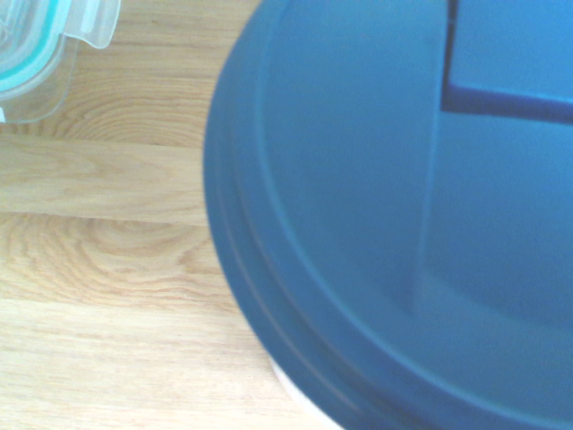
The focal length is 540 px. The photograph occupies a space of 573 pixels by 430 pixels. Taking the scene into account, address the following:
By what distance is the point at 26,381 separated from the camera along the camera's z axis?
0.29m

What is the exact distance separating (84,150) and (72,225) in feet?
0.16

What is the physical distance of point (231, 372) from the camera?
299 mm

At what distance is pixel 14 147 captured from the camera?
13.38 inches

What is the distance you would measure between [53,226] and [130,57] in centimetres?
12.5

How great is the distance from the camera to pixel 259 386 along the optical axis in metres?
0.30

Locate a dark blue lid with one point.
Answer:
(384, 216)

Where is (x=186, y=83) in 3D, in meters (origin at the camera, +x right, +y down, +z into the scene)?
(-0.067, -0.085, 0.364)

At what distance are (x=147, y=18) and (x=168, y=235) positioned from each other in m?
0.16

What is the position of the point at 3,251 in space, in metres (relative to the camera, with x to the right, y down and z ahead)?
(-0.164, 0.024, 0.317)

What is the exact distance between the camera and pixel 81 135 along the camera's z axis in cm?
34.6

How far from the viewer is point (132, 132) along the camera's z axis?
350 mm

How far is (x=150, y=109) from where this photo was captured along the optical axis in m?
0.36

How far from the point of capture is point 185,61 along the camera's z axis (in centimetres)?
37.0

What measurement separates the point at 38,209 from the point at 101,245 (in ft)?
0.15
